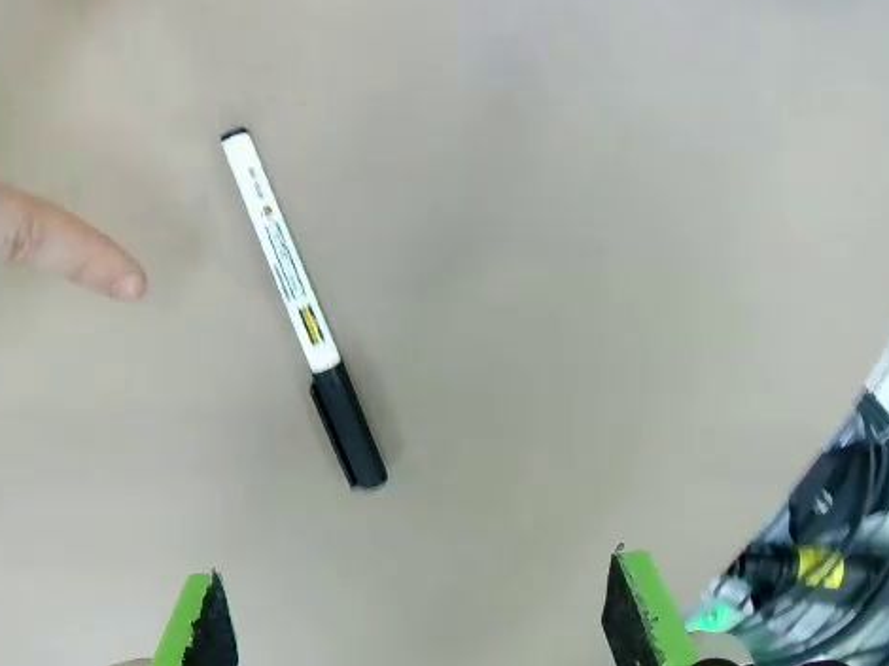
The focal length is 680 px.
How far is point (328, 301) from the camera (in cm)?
24.4
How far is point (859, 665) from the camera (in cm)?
40.4
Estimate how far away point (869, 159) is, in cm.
20.8
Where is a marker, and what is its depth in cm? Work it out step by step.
Location: (331, 390)
Edges: (230, 133), (370, 487)
Span in the image = sqrt((370 - 230)^2 + (487 - 133)^2) = 381 px
Real span ≈ 13.8 cm
Depth = focal length * real span / span in the image = 680 * 13.8 / 381 = 24.6 cm
